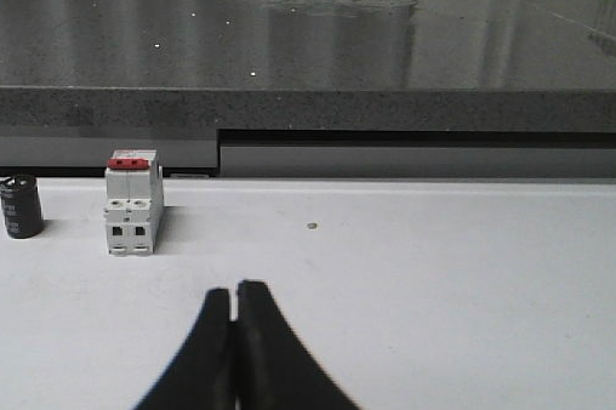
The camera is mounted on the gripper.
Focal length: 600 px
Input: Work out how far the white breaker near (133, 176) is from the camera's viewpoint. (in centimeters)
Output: 45.6 cm
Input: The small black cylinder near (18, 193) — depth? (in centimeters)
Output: 47.9 cm
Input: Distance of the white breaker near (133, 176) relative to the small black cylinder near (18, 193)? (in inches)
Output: 3.9 in
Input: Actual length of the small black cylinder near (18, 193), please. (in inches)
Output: 2.0 in
